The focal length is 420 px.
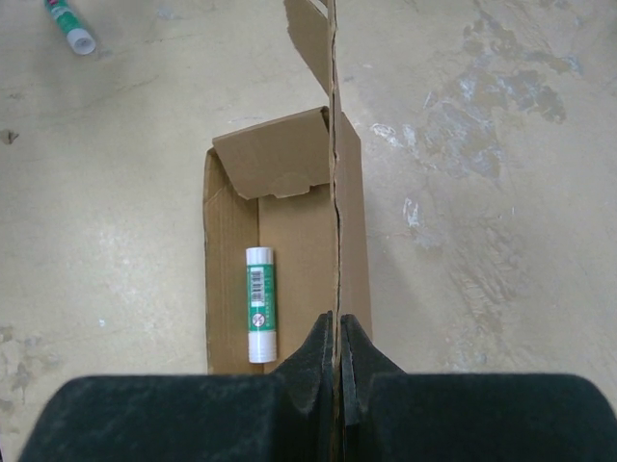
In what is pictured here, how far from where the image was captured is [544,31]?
37.7 centimetres

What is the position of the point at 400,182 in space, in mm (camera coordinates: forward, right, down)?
(349, 78, -41)

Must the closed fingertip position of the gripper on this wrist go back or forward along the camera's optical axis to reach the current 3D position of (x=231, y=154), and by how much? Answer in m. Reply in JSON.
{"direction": "forward", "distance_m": 0.145}

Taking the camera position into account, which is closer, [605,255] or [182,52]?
[605,255]

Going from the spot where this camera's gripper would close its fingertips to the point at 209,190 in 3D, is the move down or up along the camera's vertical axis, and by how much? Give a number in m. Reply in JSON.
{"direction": "up", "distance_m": 0.057}

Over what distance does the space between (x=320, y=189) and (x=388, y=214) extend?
0.067 m

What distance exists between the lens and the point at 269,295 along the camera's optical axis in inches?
11.93

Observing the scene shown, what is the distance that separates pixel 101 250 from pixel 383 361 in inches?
12.71

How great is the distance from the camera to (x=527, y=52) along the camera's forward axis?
0.372 m

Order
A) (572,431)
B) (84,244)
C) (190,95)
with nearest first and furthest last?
(572,431) → (84,244) → (190,95)

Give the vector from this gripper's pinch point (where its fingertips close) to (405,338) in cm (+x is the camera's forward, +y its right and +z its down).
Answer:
(16.6, 6.3, 5.4)

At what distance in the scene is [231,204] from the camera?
0.315m

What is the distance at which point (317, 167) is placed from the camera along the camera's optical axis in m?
0.279

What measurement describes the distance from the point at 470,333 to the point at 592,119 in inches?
8.70

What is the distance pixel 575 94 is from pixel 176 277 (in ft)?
1.246

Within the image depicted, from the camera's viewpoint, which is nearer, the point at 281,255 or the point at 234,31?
the point at 281,255

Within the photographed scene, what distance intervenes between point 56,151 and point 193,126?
4.81 inches

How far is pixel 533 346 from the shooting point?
0.301 metres

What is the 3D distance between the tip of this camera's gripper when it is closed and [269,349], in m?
0.164

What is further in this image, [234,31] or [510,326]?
[234,31]

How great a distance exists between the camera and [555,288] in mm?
312

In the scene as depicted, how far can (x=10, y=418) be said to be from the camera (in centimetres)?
32.5

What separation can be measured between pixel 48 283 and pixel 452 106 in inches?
14.59

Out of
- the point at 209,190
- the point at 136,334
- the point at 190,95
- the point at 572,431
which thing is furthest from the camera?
the point at 190,95

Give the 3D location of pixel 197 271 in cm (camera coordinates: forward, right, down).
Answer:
(34.4, -8.8, 3.3)

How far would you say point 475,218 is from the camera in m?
0.333

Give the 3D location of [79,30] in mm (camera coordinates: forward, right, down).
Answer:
(401, -208, -184)
